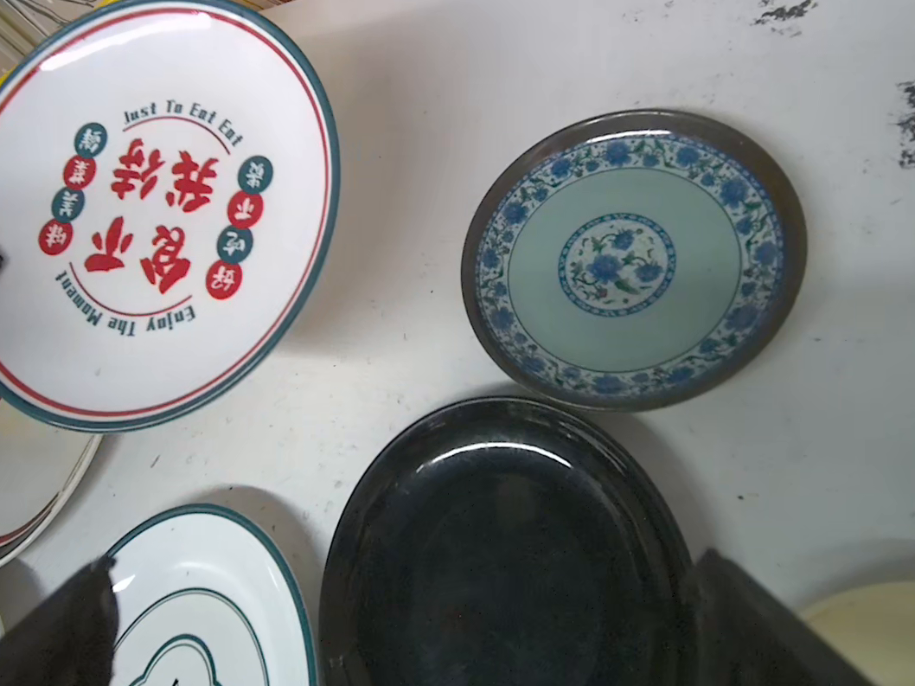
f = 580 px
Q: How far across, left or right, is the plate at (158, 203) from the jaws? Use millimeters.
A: 120mm to the left to line up with the plate at (158, 203).
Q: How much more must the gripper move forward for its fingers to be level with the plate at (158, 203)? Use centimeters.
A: 19.3cm more.
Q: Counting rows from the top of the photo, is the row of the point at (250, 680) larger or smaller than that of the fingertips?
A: The row number is larger for the point at (250, 680).
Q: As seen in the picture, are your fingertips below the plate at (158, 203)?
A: Yes.
